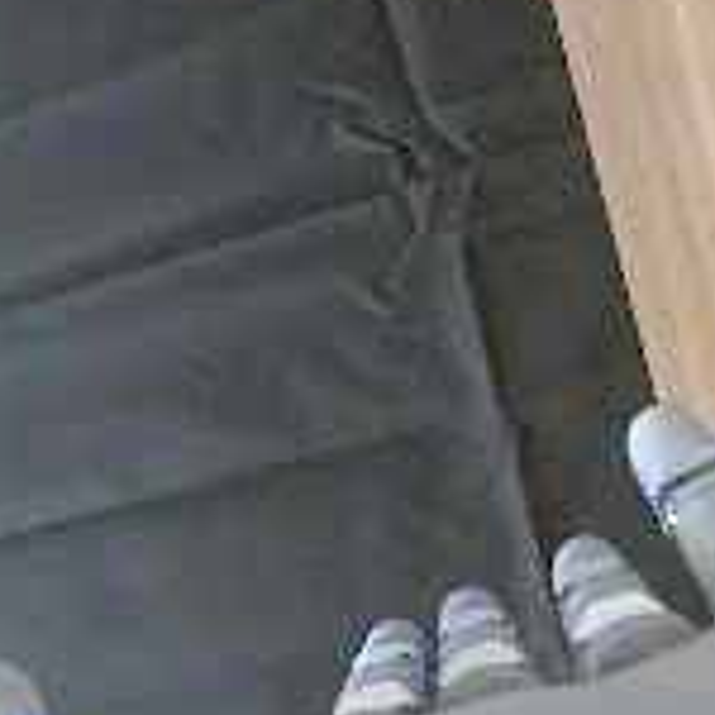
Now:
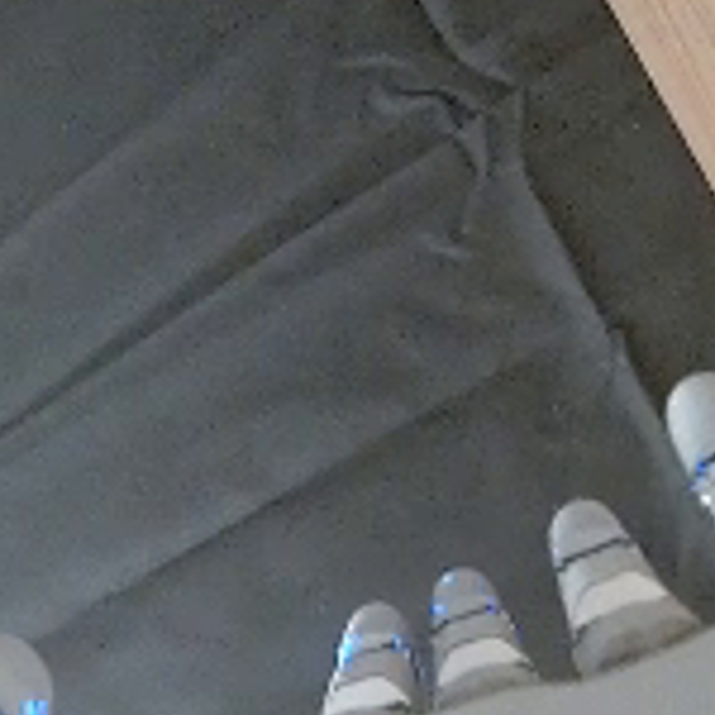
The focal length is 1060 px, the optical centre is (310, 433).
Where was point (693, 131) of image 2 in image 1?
[629, 258]
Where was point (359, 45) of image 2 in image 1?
[329, 71]
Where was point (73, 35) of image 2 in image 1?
out of view
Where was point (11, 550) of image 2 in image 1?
out of view
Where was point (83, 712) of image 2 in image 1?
out of view
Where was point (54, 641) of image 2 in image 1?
out of view
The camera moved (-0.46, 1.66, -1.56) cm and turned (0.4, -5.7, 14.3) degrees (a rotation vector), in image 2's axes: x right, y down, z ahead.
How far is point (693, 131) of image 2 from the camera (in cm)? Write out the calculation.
In image 1: (629, 258)
Lens distortion: small, but non-square pixels can throw off triangulation
Estimated depth ≈ 47.5 cm
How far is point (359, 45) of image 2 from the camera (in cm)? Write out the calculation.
In image 1: (329, 71)
Lens distortion: small, but non-square pixels can throw off triangulation
Estimated depth ≈ 53.7 cm
